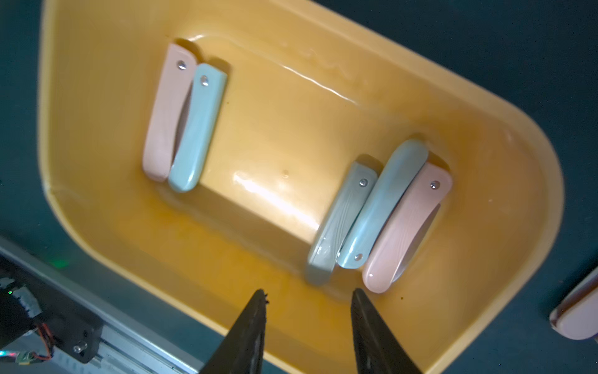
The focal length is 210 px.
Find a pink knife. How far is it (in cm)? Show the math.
Location: (168, 113)
Edge pixels: (150, 178), (184, 48)
Size in pixels = √((184 − 150)² + (178 − 48)²) = 134 px
Physical size ≈ 9.8 cm
Distance from the camera = focal length × physical size / size in pixels = 210 × 9.8 / 134 = 15.4 cm
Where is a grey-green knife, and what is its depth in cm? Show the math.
Location: (339, 223)
Edge pixels: (309, 283), (367, 165)
Size in pixels = √((367 − 309)² + (283 − 165)²) = 131 px
Physical size ≈ 10.0 cm
Distance from the camera = focal length × physical size / size in pixels = 210 × 10.0 / 131 = 16.0 cm
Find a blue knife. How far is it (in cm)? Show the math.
Location: (195, 129)
Edge pixels: (181, 192), (213, 66)
Size in pixels = √((213 − 181)² + (192 − 66)²) = 130 px
Physical size ≈ 9.4 cm
Distance from the camera = focal length × physical size / size in pixels = 210 × 9.4 / 130 = 15.2 cm
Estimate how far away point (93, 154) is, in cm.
13.4
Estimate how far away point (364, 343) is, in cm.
7.7
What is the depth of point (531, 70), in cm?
12.5
